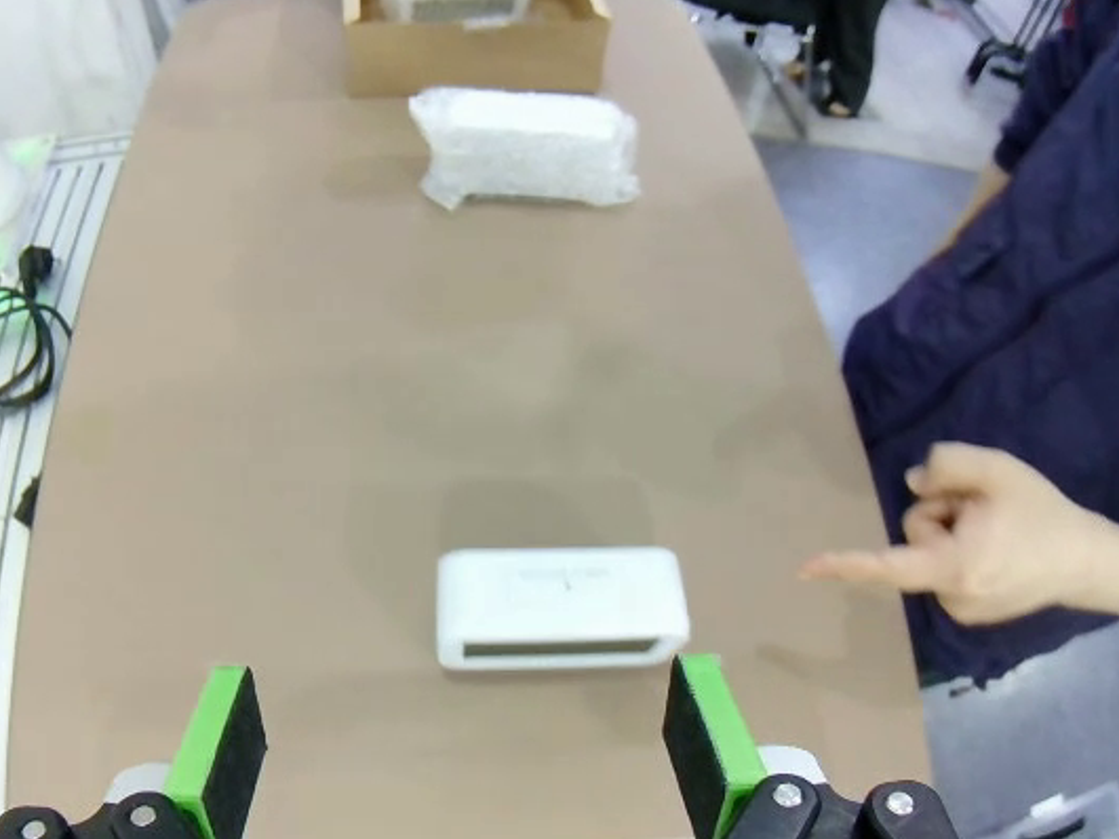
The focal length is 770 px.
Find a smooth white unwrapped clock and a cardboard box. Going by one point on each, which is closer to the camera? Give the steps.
Smooth white unwrapped clock: at (561, 606), depth ≈ 38.9 cm
Cardboard box: at (473, 57), depth ≈ 64.1 cm
Depths: 38.9 < 64.1
Answer: smooth white unwrapped clock
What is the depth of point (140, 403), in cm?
52.2
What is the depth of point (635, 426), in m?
0.52
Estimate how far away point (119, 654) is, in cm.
44.1
